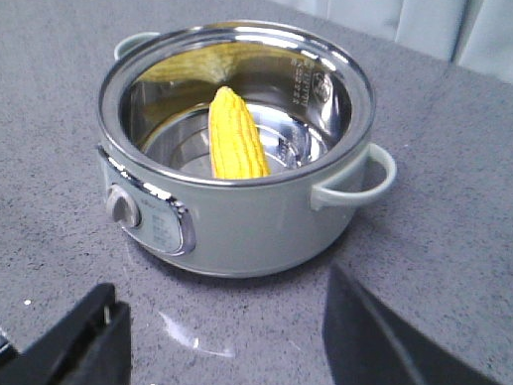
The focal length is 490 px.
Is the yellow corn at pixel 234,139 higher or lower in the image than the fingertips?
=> higher
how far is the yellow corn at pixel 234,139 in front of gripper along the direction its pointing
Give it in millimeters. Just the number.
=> 326
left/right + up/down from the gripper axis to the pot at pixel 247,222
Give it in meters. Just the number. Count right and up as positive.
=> +0.020, -0.086
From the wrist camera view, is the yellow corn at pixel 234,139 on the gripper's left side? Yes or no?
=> no
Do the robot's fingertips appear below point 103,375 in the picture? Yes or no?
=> no
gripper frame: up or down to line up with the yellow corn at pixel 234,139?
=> down
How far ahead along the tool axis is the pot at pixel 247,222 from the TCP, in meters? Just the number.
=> 0.231
